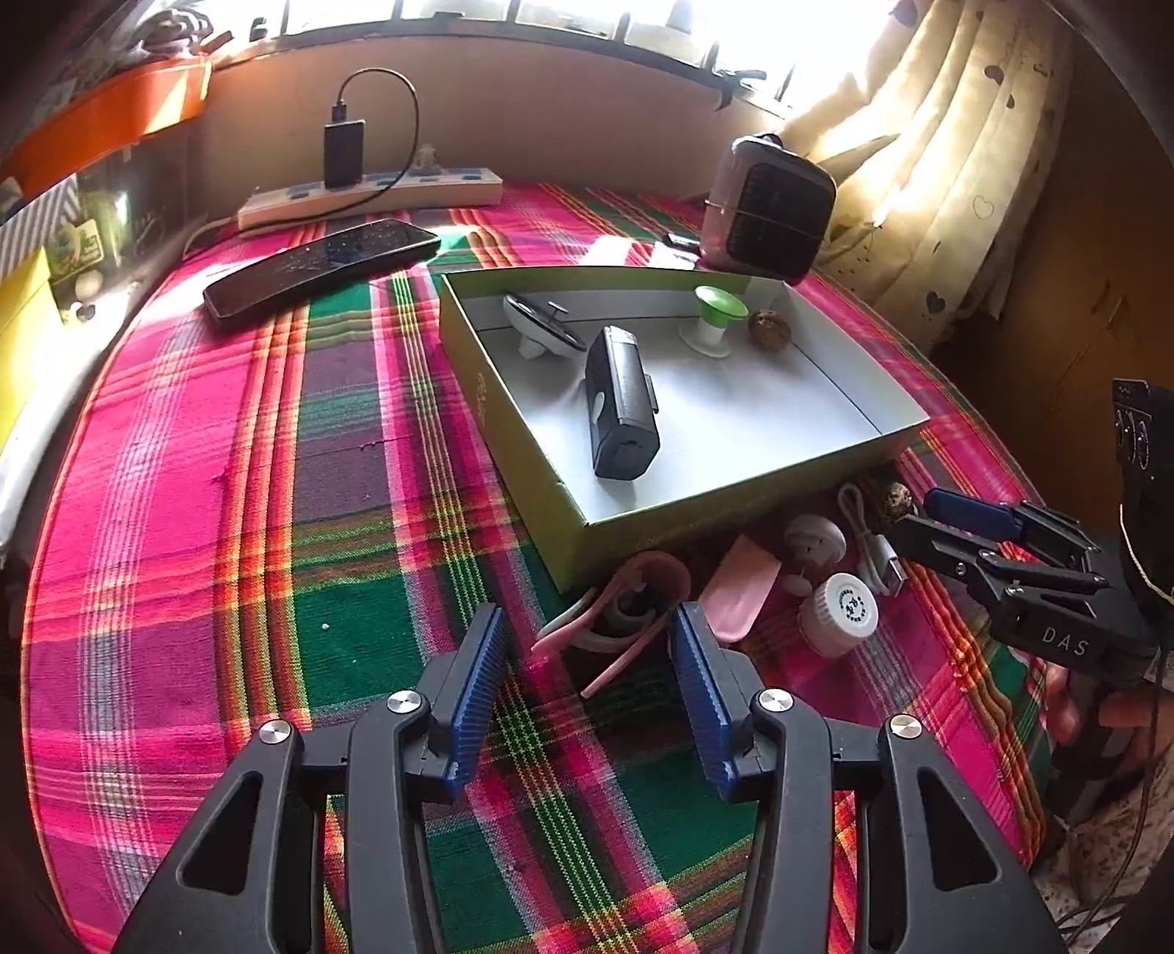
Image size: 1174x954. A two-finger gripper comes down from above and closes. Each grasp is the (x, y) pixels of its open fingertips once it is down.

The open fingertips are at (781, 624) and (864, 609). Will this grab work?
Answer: Yes

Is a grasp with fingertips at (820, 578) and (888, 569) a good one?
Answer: No

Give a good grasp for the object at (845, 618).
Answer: [[734, 583], [884, 644]]

